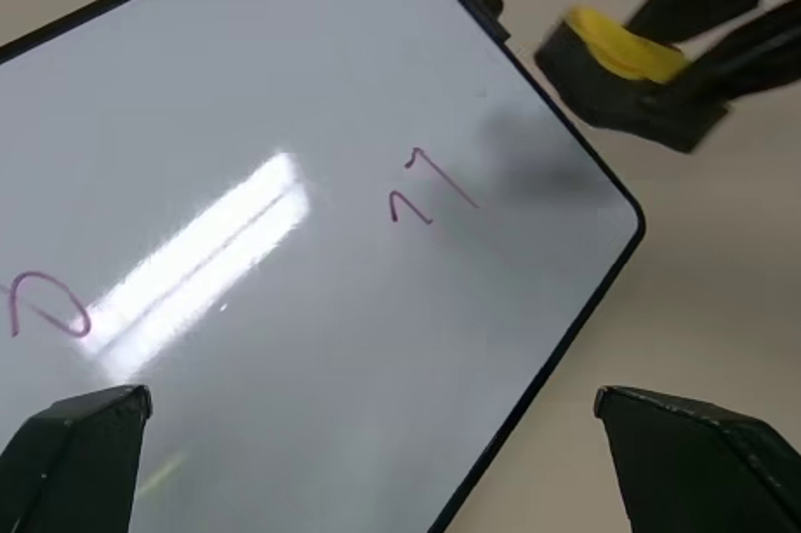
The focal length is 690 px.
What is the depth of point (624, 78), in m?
0.21
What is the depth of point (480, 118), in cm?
27.9
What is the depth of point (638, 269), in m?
0.30
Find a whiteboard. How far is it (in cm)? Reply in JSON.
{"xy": [198, 200], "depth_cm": 21.3}
